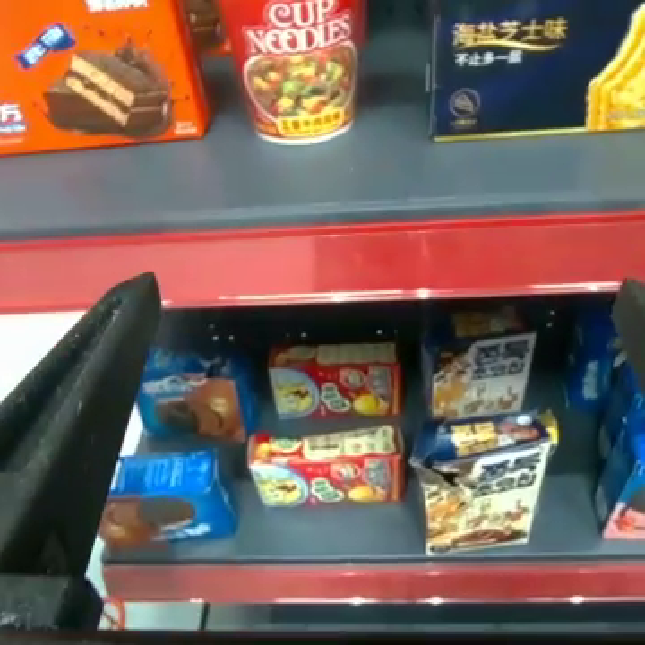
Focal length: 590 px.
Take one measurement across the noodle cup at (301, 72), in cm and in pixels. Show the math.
Physical size: about 6.9 cm
Endpoints: (239, 72), (355, 72)
Size in the image = 355 - 239 = 116 px
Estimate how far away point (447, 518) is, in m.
0.56
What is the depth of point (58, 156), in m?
0.39
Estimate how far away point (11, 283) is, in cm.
33.6
